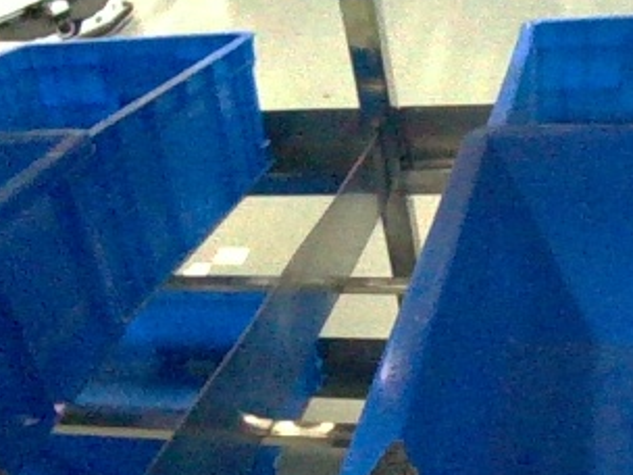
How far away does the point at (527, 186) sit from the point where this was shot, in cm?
It's 55.6 centimeters away.
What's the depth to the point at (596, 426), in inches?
About 20.7 inches from the camera.
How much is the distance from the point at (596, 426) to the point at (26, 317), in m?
Somewhere around 0.394 meters.
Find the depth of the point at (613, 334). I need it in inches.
Maybe 23.3 inches.
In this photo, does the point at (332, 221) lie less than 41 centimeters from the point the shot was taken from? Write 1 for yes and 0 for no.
0
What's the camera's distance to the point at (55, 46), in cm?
Its depth is about 113.4 centimeters.
